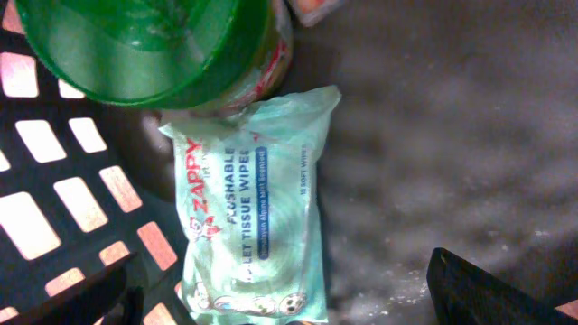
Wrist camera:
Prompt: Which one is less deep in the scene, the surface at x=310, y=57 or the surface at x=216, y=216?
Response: surface at x=216, y=216

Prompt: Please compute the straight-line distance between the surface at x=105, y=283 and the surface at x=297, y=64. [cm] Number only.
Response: 12.4

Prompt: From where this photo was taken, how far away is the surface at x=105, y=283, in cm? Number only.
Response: 7.4

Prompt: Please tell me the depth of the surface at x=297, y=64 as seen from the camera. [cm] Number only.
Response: 15.1

